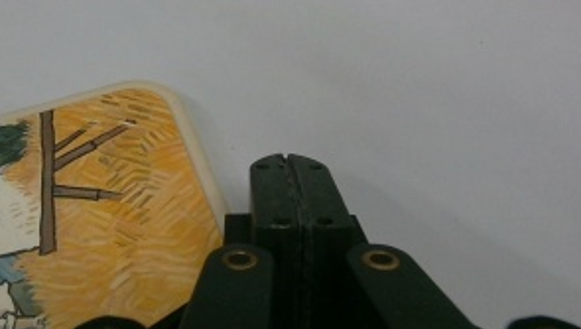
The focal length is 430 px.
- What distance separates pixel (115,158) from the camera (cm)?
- 10.9 centimetres
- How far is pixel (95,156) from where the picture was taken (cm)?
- 10.8 centimetres
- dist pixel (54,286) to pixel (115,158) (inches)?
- 1.4 inches
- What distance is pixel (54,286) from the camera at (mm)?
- 92 millimetres
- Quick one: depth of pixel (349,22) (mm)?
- 163 millimetres
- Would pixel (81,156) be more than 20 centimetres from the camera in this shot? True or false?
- False
